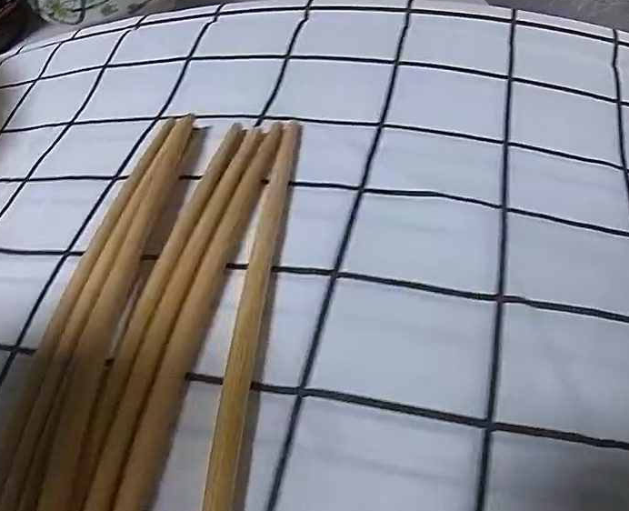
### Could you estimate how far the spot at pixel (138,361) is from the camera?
Its depth is about 0.143 meters.

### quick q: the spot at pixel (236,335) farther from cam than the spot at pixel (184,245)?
No

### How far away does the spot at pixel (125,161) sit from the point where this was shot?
That's 0.213 meters.

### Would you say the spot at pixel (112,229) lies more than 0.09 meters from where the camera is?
Yes

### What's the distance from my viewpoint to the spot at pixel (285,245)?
The depth is 0.170 meters.

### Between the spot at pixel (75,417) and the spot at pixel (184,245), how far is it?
0.063 meters or so.

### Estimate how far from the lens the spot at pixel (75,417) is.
Roughly 0.132 meters.

